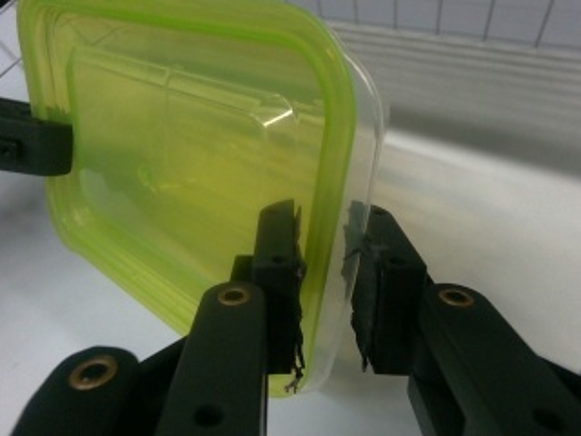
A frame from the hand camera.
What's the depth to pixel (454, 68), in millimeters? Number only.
212

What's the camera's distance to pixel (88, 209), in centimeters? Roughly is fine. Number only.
18

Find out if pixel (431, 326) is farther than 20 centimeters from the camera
no

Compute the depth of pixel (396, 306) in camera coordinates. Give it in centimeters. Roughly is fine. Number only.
8

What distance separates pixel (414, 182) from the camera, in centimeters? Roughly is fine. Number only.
18

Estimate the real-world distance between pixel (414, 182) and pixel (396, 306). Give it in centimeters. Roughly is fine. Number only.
11

